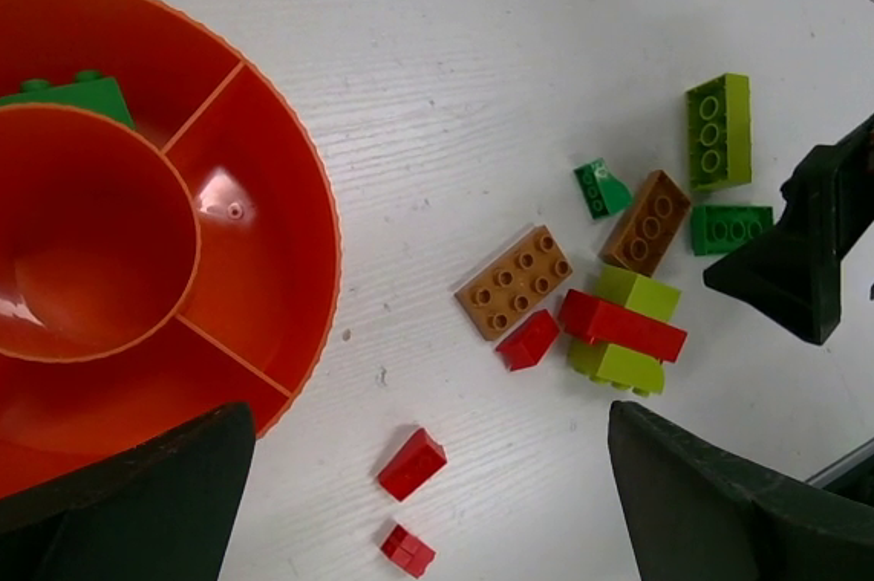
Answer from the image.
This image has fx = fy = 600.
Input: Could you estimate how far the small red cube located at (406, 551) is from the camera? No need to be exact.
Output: 29cm
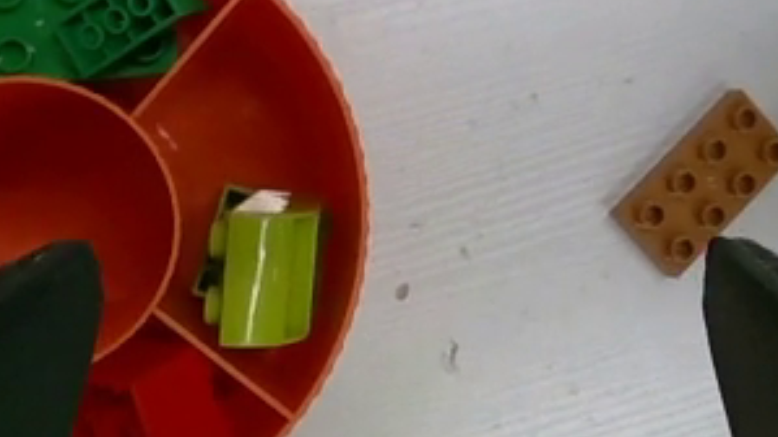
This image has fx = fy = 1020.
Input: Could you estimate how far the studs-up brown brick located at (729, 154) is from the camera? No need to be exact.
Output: 35cm
